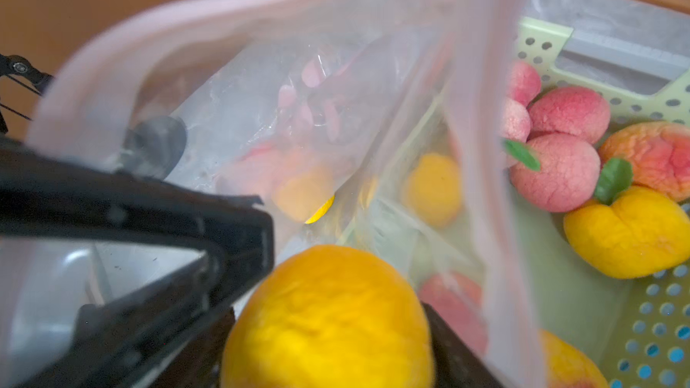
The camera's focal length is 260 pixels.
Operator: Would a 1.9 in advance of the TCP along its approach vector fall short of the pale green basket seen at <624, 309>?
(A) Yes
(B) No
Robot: A
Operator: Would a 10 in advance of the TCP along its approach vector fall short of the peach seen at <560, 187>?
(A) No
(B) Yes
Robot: A
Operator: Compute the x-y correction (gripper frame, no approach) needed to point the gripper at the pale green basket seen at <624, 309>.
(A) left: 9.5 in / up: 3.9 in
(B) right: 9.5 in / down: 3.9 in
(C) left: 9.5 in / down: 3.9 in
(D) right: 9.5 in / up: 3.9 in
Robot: B
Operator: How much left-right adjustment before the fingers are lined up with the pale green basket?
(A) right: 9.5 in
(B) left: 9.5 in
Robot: A
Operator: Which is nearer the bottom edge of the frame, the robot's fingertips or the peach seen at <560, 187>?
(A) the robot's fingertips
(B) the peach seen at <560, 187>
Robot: A
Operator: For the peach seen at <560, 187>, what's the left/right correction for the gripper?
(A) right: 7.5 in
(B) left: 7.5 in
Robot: A
